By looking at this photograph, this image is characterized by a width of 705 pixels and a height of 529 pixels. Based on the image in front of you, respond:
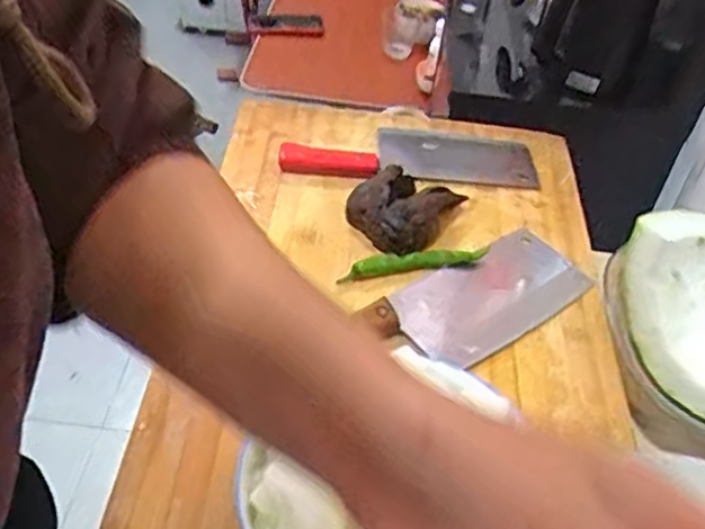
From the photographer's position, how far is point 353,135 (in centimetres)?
77.1

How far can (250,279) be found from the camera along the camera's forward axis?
0.258m

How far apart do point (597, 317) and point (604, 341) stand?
0.031 m

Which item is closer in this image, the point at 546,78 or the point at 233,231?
the point at 233,231

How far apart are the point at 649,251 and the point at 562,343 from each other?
0.105 m

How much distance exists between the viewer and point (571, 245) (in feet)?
2.302

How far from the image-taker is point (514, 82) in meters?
1.149

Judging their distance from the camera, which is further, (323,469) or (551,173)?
(551,173)

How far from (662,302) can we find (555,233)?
5.32 inches

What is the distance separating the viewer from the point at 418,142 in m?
0.786

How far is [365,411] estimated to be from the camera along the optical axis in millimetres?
212

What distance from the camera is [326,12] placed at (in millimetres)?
1761

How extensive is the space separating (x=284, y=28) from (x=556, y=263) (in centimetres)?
133.3

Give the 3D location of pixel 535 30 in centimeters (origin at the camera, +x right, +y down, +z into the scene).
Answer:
(25.1, -32.1, 102.7)

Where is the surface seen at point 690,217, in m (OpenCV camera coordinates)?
(0.278, -0.038, 0.615)

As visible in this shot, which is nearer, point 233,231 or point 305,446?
point 305,446

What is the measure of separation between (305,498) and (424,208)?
349mm

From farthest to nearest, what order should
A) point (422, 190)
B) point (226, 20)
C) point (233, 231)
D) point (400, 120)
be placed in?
point (226, 20), point (400, 120), point (422, 190), point (233, 231)

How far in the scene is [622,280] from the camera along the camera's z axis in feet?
2.017

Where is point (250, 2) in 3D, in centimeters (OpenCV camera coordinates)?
(-27.6, -70.9, 203.5)

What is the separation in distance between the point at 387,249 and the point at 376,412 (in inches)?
18.60

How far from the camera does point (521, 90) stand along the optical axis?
44.92 inches

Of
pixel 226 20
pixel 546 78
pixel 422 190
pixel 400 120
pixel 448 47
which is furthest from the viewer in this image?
pixel 226 20
